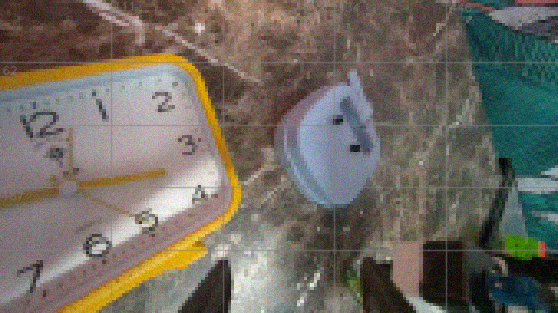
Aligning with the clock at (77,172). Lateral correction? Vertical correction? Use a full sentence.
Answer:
For a straight-on approach to the clock at (77,172), shift the end effector 10.5cm to the left and 2.5cm up.
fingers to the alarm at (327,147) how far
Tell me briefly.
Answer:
Distance from the fingertips to the alarm at (327,147): 11.1cm.
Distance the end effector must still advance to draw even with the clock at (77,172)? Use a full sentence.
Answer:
Looking down the gripper's axis, the fingertips are behind the clock at (77,172) by 3.1cm.
